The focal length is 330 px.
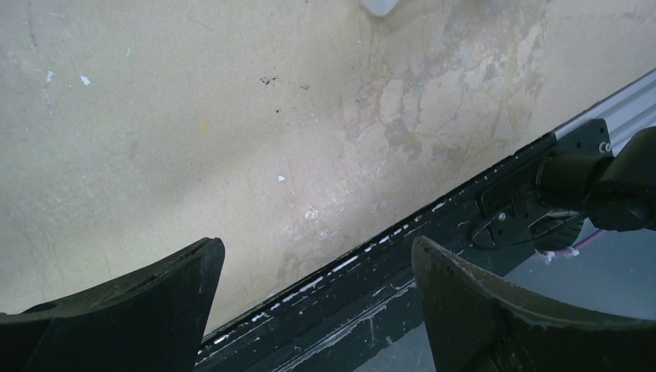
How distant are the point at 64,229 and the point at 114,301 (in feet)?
0.780

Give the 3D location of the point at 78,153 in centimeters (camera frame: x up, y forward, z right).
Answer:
(2.8, 25.1, -19.3)

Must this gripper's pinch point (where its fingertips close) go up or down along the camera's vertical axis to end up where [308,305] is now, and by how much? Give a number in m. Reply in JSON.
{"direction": "down", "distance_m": 0.089}

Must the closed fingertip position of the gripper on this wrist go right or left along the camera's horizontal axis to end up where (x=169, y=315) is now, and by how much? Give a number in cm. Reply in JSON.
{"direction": "left", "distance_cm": 4.2}

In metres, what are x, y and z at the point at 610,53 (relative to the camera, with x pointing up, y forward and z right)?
(0.166, 0.402, 0.339)

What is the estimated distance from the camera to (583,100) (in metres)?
0.401

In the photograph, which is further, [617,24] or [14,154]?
[617,24]

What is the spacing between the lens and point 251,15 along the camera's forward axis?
10.76 inches

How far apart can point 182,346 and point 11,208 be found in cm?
23.4

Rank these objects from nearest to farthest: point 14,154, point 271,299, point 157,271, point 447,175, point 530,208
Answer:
point 157,271
point 14,154
point 271,299
point 447,175
point 530,208

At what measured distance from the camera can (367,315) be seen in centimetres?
34.4

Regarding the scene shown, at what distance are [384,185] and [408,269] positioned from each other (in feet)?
0.313

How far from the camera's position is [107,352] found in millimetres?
72

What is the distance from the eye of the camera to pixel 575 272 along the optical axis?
1.423 feet

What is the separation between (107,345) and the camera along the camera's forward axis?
72mm

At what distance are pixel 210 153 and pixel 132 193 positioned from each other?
0.069m

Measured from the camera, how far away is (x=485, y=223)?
369mm

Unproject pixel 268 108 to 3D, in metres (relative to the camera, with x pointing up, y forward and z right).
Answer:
(0.071, 0.289, -0.056)

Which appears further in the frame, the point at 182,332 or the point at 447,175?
the point at 447,175

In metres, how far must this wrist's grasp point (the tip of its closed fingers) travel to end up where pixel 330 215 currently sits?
0.174

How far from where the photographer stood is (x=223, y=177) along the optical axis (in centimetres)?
28.6

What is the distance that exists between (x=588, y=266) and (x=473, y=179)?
228 mm

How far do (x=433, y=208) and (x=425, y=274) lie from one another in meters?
0.238

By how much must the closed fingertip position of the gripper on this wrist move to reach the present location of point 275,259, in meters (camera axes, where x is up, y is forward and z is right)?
(-0.041, 0.163, -0.046)

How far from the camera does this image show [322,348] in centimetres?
33.2

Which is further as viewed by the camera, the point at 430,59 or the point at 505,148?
the point at 505,148

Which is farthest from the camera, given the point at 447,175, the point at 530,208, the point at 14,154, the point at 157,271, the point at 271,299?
the point at 530,208
